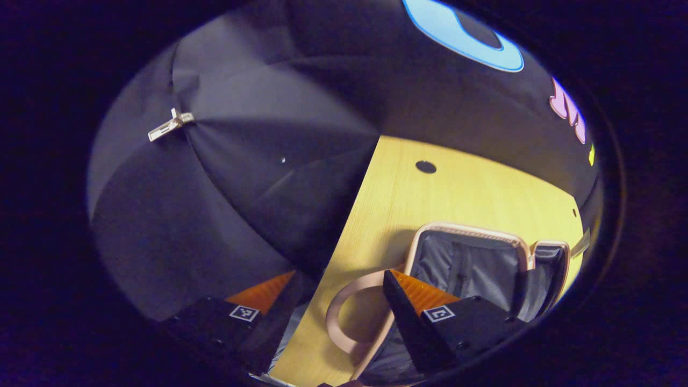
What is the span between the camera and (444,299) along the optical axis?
79 mm

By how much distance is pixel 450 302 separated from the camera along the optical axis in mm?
72

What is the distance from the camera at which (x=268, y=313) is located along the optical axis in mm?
68

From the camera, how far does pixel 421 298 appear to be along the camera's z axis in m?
0.087

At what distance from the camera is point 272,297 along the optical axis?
8.5cm

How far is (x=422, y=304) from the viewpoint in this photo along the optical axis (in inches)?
3.08

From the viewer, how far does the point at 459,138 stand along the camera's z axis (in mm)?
340

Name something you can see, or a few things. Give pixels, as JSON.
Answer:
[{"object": "wooden table", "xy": [457, 188]}, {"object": "suitcase", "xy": [467, 263]}]

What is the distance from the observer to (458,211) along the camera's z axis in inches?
10.08
